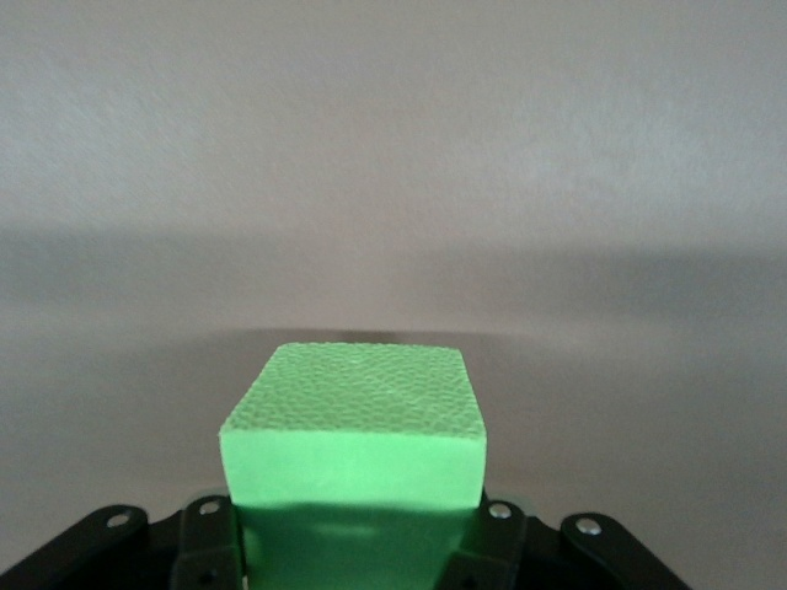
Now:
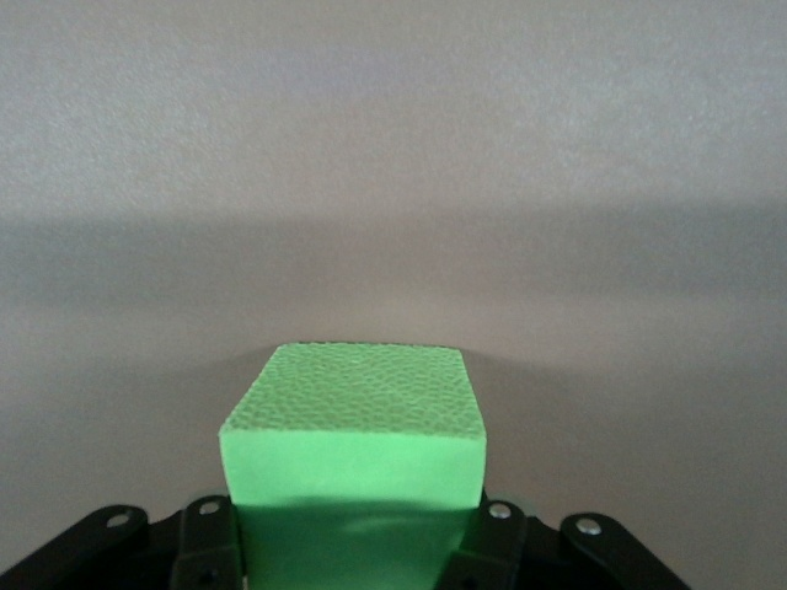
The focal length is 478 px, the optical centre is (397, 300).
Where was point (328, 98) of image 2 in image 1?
[381, 272]
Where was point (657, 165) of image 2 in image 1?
[604, 328]
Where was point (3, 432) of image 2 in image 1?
[101, 501]
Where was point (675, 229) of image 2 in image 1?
[616, 371]
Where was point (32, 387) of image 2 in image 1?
[130, 467]
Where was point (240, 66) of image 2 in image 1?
[320, 247]
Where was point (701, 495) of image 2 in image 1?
hidden
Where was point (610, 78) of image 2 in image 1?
[575, 270]
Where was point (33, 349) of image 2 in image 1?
[136, 438]
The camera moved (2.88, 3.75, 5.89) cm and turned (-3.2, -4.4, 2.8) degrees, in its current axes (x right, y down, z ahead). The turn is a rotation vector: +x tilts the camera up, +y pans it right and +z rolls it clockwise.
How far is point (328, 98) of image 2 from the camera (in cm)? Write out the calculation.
Same point in image 1: (381, 272)
Lens distortion: small
Corrected for the turn = (381, 272) rotated by (3.2, 4.4, -2.8) degrees = (416, 245)
Disparity in y = 245 - 98 = 147 px
Pixels from centre = 245 - 300 = -55 px
Depth = (focal length · move down - pixels from centre · move ahead) / disparity = (478 · 3.75 - (-55) · 5.89) / 147 = (1792.5 - (-323.95)) / 147 = 2116.45 / 147 = 14.4 cm
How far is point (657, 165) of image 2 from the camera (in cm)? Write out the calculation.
Same point in image 1: (604, 328)
Lens distortion: small
Corrected for the turn = (604, 328) rotated by (3.2, 4.4, -2.8) degrees = (649, 290)
Disparity in y = 290 - 165 = 125 px
Pixels from centre = 290 - 300 = -10 px
Depth = (focal length · move down - pixels from centre · move ahead) / disparity = (478 · 3.75 - (-10) · 5.89) / 125 = (1792.5 - (-58.9)) / 125 = 1851.4 / 125 = 14.8 cm
